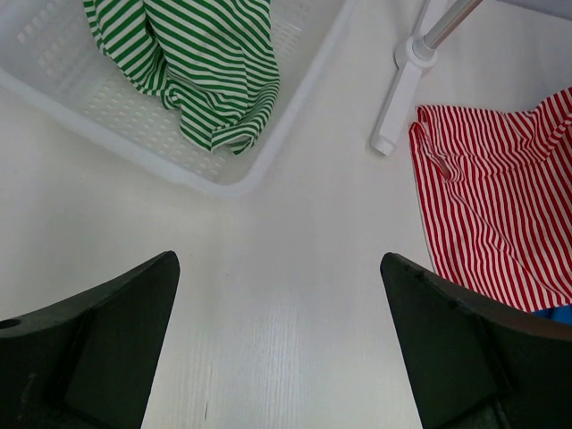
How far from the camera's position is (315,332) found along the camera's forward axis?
1.292ft

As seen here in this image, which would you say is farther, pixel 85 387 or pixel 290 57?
pixel 290 57

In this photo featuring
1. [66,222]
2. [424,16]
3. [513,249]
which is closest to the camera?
[66,222]

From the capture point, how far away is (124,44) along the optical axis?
0.343 m

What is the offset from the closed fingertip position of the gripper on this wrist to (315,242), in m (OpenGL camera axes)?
(0.035, -0.011, -0.272)

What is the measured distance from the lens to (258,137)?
1.234 feet

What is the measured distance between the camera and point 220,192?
0.994 feet

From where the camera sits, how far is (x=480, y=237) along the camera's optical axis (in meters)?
0.457

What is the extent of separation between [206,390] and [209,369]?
0.78 inches

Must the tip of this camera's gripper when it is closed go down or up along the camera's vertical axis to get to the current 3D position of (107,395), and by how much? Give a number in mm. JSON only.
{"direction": "down", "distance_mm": 27}

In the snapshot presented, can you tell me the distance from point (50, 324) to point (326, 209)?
377mm

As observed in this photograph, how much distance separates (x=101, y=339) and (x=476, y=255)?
46.5cm

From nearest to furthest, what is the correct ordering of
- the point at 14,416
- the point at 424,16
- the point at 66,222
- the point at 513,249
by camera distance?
the point at 14,416, the point at 66,222, the point at 513,249, the point at 424,16

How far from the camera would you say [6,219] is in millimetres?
348

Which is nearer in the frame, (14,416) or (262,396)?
(14,416)

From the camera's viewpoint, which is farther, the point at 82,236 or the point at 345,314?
the point at 345,314

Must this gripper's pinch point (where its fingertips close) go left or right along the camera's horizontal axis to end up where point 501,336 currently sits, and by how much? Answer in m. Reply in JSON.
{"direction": "right", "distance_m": 0.045}

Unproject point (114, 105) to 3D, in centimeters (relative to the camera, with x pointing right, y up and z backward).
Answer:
(-20.0, 13.1, -40.1)

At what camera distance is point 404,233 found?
45.4 cm

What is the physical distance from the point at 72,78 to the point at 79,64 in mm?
17

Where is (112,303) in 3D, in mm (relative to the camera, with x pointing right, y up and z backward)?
(-47, -23, -92)

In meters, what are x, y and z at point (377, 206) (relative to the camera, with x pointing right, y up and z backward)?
(0.118, 0.014, -0.455)

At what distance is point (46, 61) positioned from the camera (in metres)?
0.341

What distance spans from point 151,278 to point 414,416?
1.301ft

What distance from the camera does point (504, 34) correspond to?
60.5cm

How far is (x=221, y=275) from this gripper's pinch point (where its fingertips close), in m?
0.250

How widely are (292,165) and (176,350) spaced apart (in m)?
0.250
